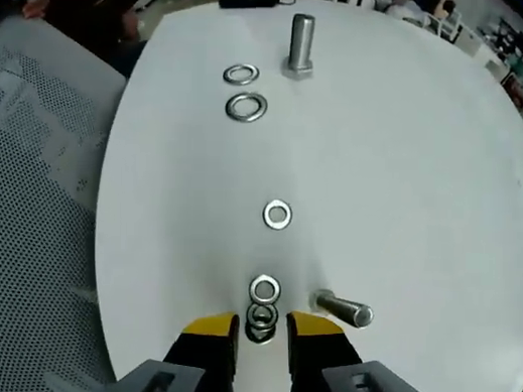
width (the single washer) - 1.8 cm
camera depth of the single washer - 13.8 cm
